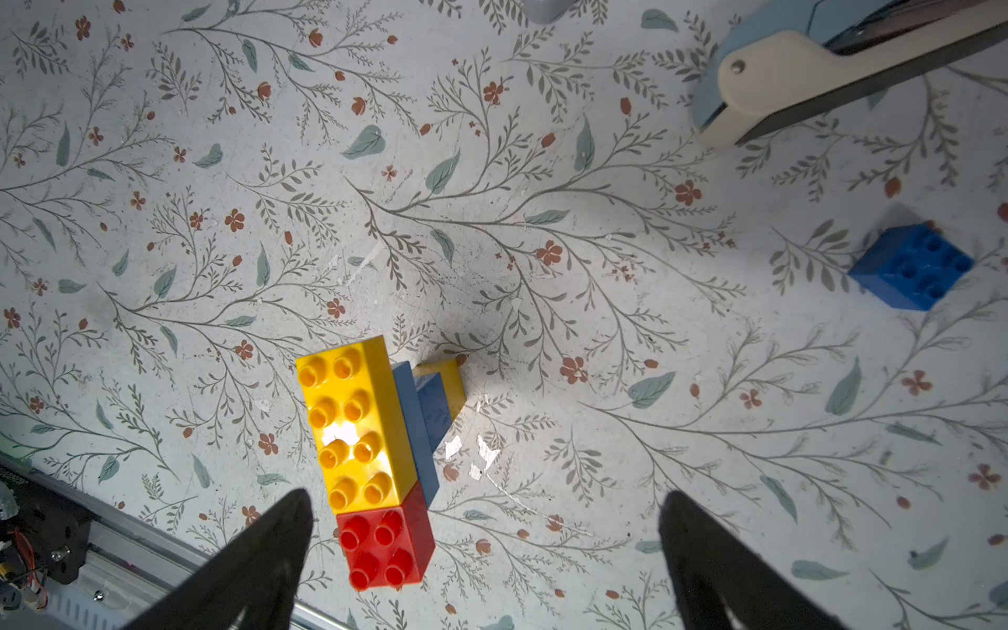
What does the yellow lego brick @ (344, 377) measure across?
A) 21mm
B) 36mm
B
Actual length of the yellow lego brick @ (344, 377), please.
A) 38mm
B) 23mm
C) 104mm
D) 63mm
D
From the yellow lego brick @ (344, 377), how far is the blue brick @ (400, 370)?
A) 16mm
B) 8mm
C) 31mm
C
Which of the two, the blue brick @ (400, 370) or the yellow lego brick @ (344, 377), is further from the camera?
A) the blue brick
B) the yellow lego brick
A
